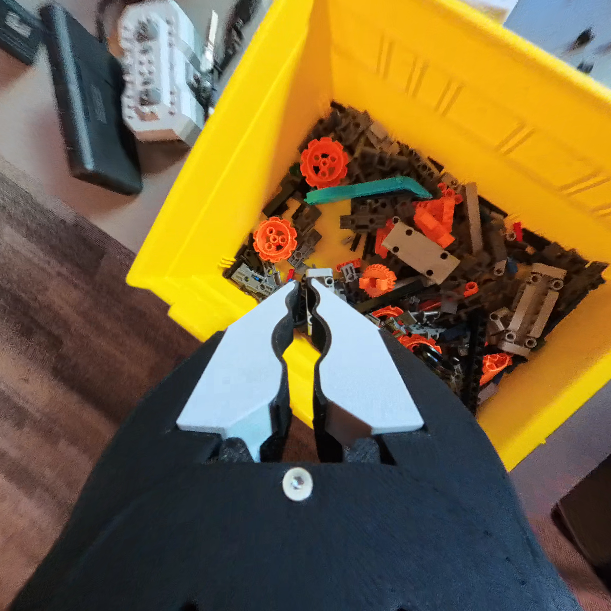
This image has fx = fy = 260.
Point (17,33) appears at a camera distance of twenty-five centimetres.
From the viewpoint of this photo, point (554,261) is twenty centimetres away.
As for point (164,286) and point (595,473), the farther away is point (595,473).
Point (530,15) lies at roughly nineteen centimetres from the camera.
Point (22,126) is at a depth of twenty-eight centimetres.
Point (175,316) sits sixteen centimetres from the camera.
